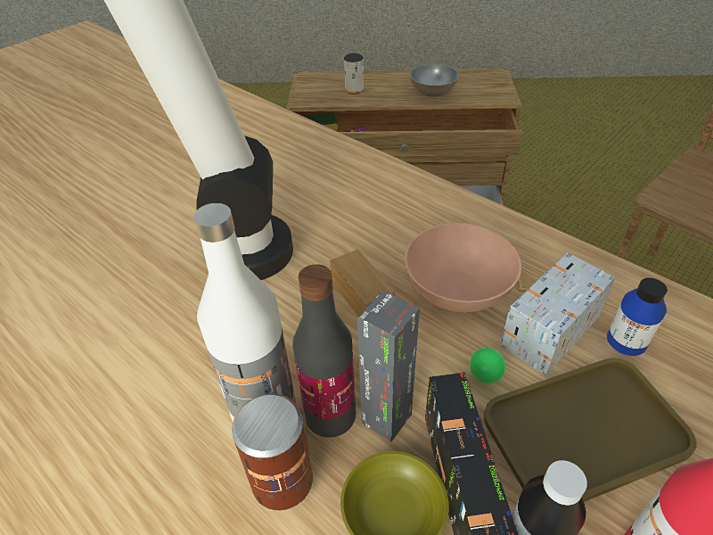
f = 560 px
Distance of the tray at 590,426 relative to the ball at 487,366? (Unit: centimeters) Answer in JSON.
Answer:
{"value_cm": 13.2}
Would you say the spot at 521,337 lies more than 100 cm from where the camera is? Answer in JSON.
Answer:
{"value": false}
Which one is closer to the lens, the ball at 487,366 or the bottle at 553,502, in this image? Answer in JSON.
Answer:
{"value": "bottle"}
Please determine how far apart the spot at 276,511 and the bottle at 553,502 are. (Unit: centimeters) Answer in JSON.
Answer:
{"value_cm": 28.4}
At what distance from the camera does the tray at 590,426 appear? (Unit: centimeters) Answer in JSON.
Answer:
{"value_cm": 63.4}
